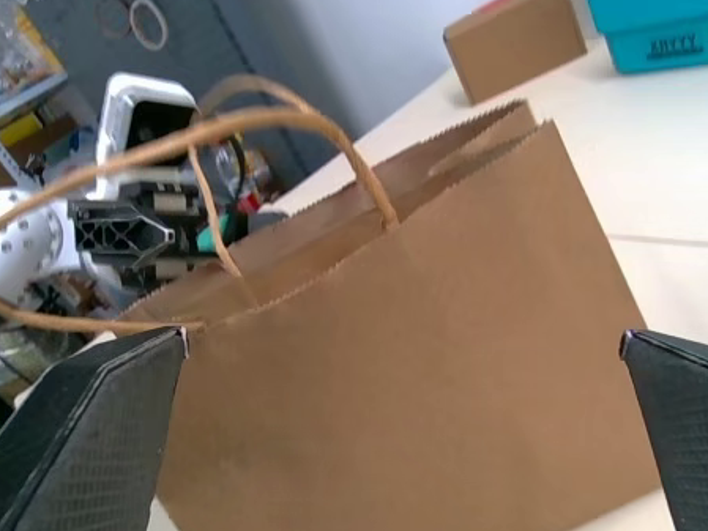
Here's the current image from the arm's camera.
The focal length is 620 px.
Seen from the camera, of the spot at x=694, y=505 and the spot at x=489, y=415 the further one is the spot at x=489, y=415.
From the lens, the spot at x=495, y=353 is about 7.8 inches away.
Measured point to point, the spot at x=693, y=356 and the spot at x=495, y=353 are 4.6 inches apart.
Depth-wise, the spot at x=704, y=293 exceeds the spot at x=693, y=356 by 8.3 inches.
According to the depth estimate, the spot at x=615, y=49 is 21.8 inches from the camera.
